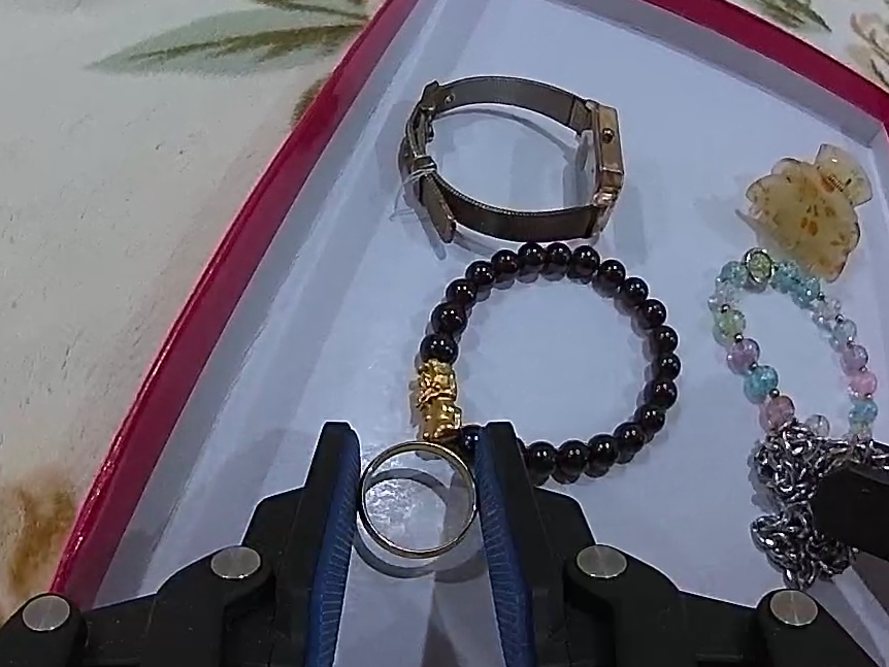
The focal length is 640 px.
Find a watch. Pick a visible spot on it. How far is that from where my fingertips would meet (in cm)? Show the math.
Where the fingertips would meet: pixel (416, 448), depth ≈ 13.1 cm
Watch: pixel (587, 118), depth ≈ 17.8 cm
Ahead = object depth - fingertip depth = 17.8 - 13.1 = 4.7 cm
Right of the fingertips ≈ 5.0 cm
Down from the fingertips ≈ -8.3 cm
Total distance = √(ahead² + right² + down²) = √(4.7² + 5.0² + (-8.3)²) = 10.8 cm
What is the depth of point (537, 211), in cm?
15.8
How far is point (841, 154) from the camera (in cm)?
17.4
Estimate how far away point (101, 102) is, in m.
0.179
